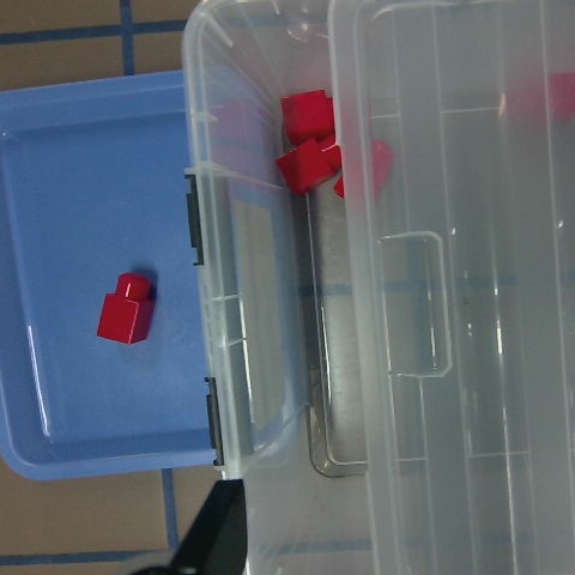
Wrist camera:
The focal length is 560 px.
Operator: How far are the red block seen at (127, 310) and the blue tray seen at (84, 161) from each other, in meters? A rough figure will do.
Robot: 0.14
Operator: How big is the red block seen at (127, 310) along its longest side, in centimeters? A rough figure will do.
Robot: 6
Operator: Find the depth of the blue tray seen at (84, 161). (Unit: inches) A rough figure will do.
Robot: 19
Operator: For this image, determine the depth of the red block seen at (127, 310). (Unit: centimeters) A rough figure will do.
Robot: 47
